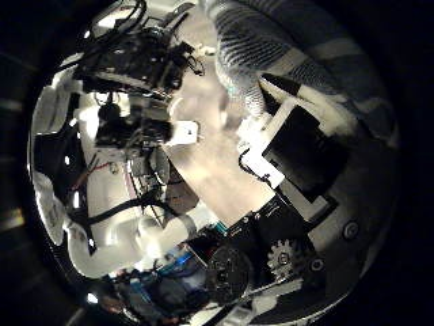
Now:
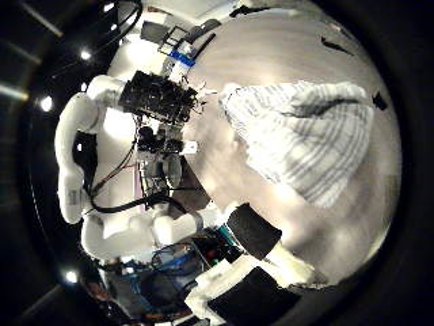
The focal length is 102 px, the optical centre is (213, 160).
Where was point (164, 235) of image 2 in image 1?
[152, 247]
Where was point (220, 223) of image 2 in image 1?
[215, 221]
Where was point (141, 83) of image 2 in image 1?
moved
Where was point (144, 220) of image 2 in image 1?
[129, 231]
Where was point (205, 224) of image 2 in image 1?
[198, 226]
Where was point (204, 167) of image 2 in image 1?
[185, 160]
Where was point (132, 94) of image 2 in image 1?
moved
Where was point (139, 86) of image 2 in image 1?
moved
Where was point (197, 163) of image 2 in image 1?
[177, 156]
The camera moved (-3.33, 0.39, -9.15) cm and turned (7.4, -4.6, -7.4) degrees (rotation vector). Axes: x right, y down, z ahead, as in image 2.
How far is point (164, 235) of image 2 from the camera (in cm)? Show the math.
Same point in image 1: (152, 247)
Lens distortion: too large to triangulate
Estimated depth ≈ 29.3 cm
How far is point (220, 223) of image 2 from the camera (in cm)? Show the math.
Same point in image 1: (215, 221)
Lens distortion: too large to triangulate
Estimated depth ≈ 48.4 cm
